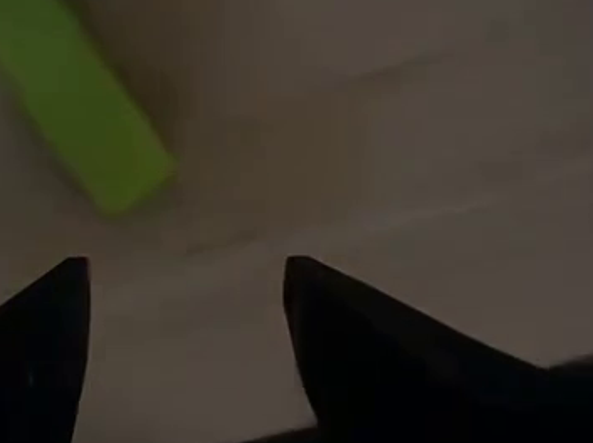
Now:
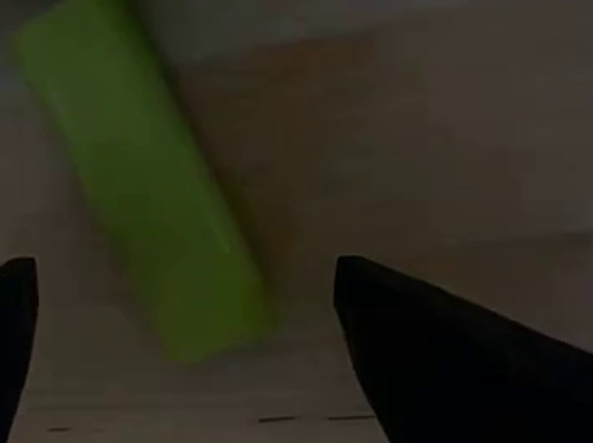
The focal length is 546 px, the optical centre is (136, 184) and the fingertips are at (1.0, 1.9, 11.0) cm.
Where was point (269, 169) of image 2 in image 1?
[157, 55]
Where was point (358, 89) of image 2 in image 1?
out of view
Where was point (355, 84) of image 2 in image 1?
out of view
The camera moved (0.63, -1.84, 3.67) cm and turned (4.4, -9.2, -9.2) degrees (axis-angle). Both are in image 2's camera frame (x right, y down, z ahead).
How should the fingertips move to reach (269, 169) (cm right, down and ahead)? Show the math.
In image 1: (157, 55)
Lens distortion: small
Without the rotation = (157, 55) rotated by (-4.4, 9.2, 9.2) degrees = (262, 108)
Parallax in y = 108 − 169 = -61 px
Pixels from centre = 108 − 184 = -76 px
Depth = (focal length × move down − pixels from centre × move ahead) ÷ parallax = (546 × (-1.84) − (-76) × 3.67) ÷ (-61) = (-1004.64 − (-278.92)) ÷ (-61) = -725.72 ÷ (-61) = 11.9 cm
Right of the camera = (x − centre x) × depth ÷ focal length = (269 − 136) × 11.9 ÷ 546 = 2.9 cm
Down from the camera = (y − centre y) × depth ÷ focal length = (169 − 184) × 11.9 ÷ 546 = -0.3 cm
From the fingertips = (right, down, depth) − fingertips = (2.9, -0.3, 11.9) − (1.0, 1.9, 11.0) = (1.9, -2.2, 0.9) cm
Between the fingers? no
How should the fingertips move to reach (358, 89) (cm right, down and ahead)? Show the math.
In image 1: out of view, so can't triangulate
Depth by eye ≈ 11.8 cm
Right of the camera = (x − centre x) × depth ÷ focal length = (358 − 136) × 11.8 ÷ 546 = 4.8 cm
Down from the camera = (y − centre y) × depth ÷ focal length = (89 − 184) × 11.8 ÷ 546 = -2.1 cm
From the fingertips = (right, down, depth) − fingertips = (4.8, -2.1, 11.8) − (1.0, 1.9, 11.0) = (3.8, -4.0, 0.8) cm
Between the fingers? no
